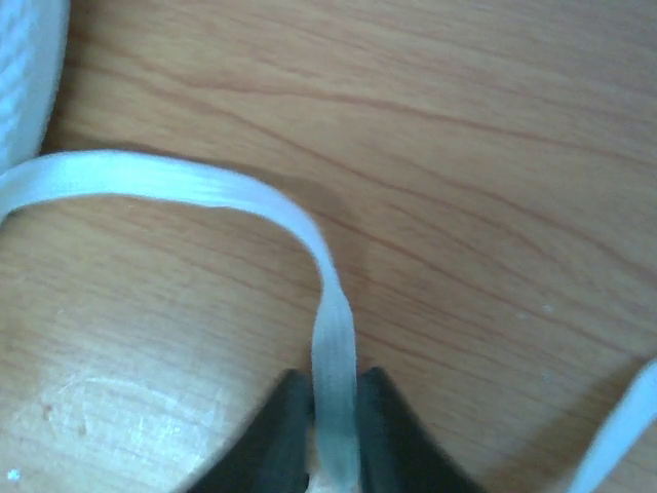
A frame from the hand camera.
what is distance of the spot at pixel (x=59, y=438) to the camera
roughly 10.2 centimeters
What's the depth to the spot at pixel (x=422, y=179)?
roughly 9.6 centimeters
What's the depth of the spot at pixel (x=470, y=465) in this frame?
roughly 9.8 centimeters
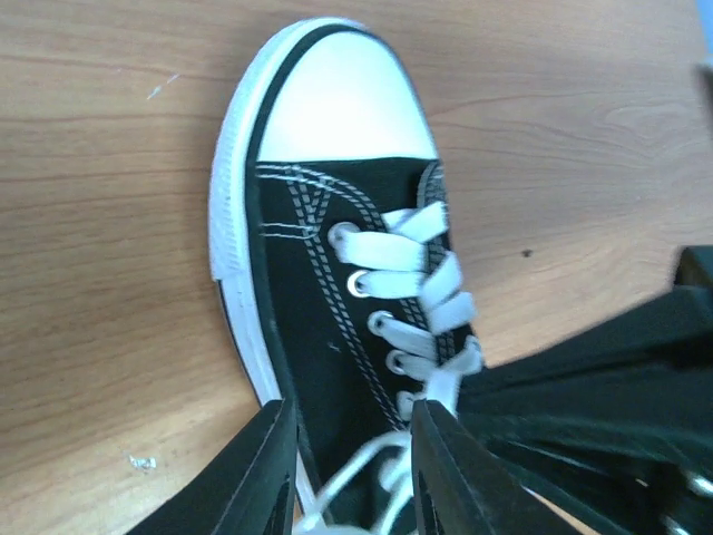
what is distance of the spot at pixel (x=286, y=490) to the camera
roughly 9.3 centimeters
What's the depth to the spot at pixel (x=654, y=395)?
roughly 9.6 centimeters
What's the depth of the spot at pixel (x=475, y=69) in this frame?
roughly 24.9 centimeters
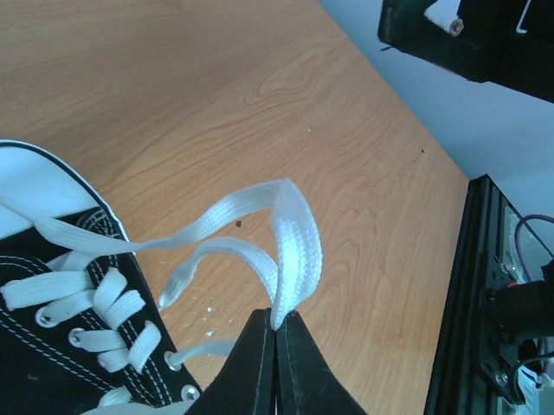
what is distance of the spot at pixel (x=512, y=60) to the camera
roughly 14.1 centimeters
What's the depth to the spot at pixel (x=467, y=305)?
roughly 40.0 centimeters
What's the depth of the spot at pixel (x=447, y=370) in this frame?
roughly 33.8 centimeters
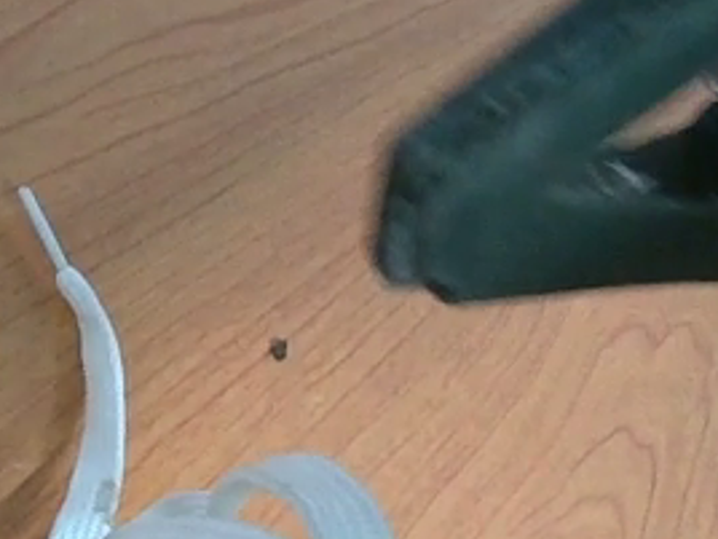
what is distance of the spot at pixel (x=625, y=328) to the camera
roughly 33.8 centimeters
What's the depth to the spot at pixel (x=580, y=84)?
roughly 8.2 centimeters
What's the depth of the spot at pixel (x=435, y=189) in this frame?
roughly 8.1 centimeters
